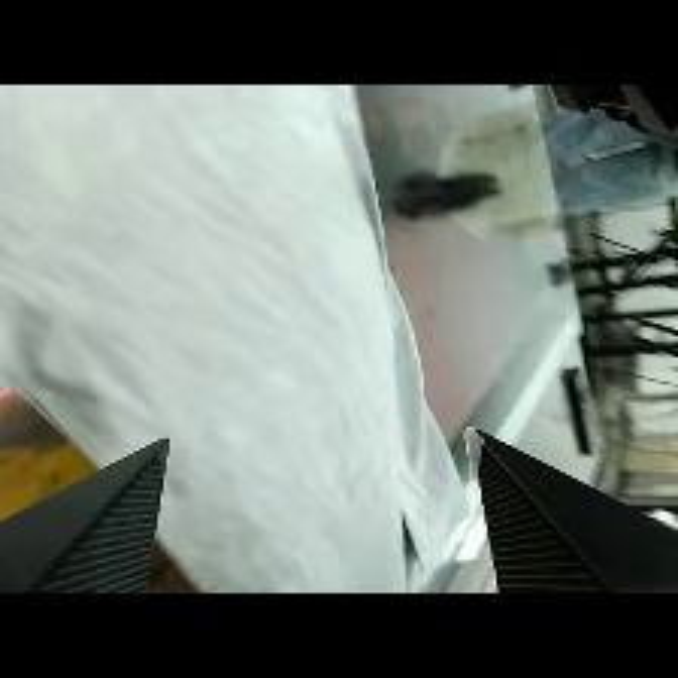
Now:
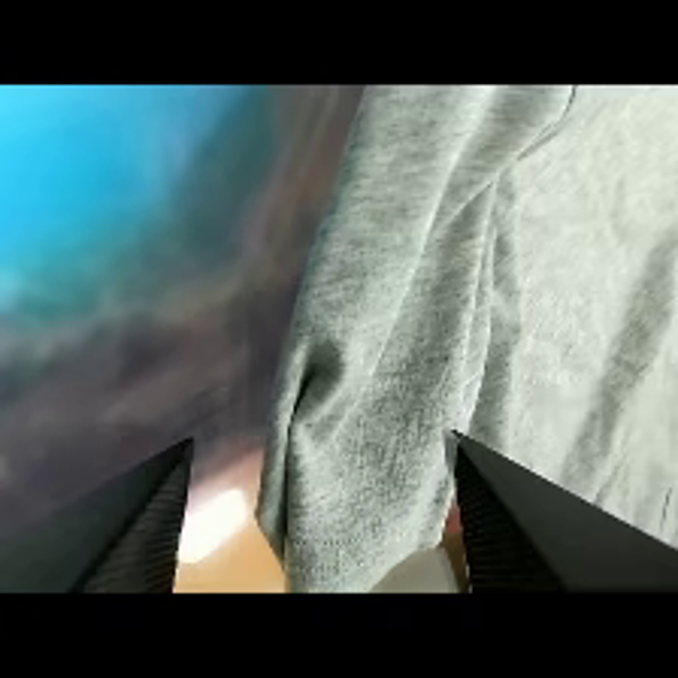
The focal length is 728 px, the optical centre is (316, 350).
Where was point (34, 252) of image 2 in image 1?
out of view
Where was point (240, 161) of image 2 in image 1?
out of view
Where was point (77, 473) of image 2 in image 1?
out of view
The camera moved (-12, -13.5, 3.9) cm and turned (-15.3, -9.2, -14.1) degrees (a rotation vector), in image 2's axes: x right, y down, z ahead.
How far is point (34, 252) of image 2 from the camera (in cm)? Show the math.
In image 1: out of view, so can't triangulate
Depth by eye: about 14.2 cm
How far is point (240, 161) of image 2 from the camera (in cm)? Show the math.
In image 1: out of view, so can't triangulate
Depth by eye: about 17.0 cm
